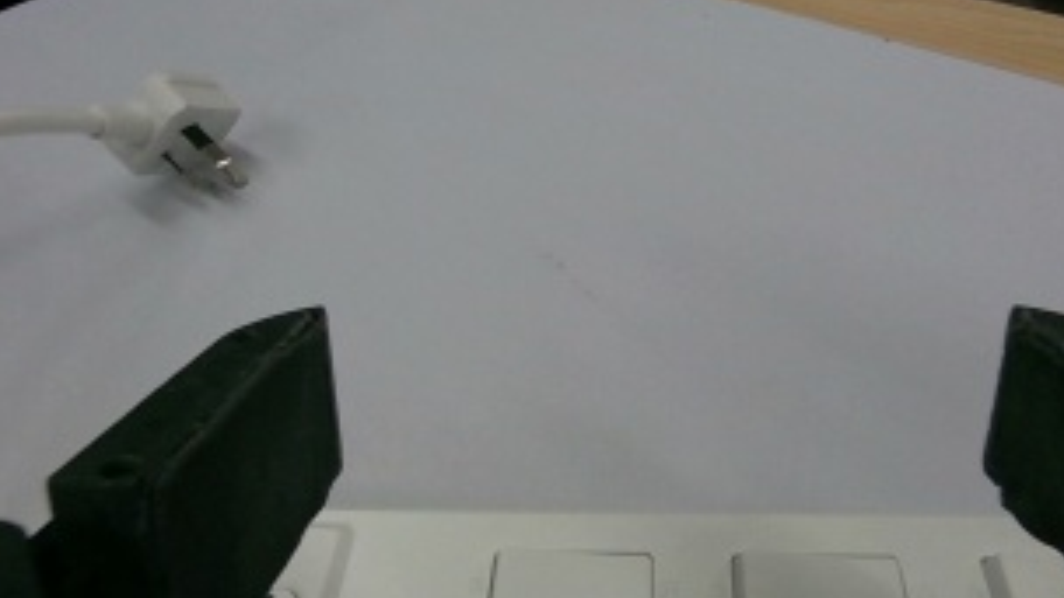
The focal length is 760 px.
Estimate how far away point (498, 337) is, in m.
0.213
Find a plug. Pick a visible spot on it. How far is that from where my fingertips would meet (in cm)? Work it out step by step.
Where the fingertips would meet: at (653, 334), depth ≈ 11.2 cm
Plug: at (169, 124), depth ≈ 24.6 cm
Forward = object depth - fingertip depth = 24.6 - 11.2 = 13.4 cm
Right of the fingertips ≈ -14.7 cm
Down from the fingertips ≈ -6.0 cm
Distance = sqrt(forward^2 + right^2 + down^2) = sqrt(13.4^2 + (-14.7)^2 + (-6.0)^2) = 20.8 cm
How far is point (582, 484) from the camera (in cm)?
17.8
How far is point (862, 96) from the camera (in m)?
0.278
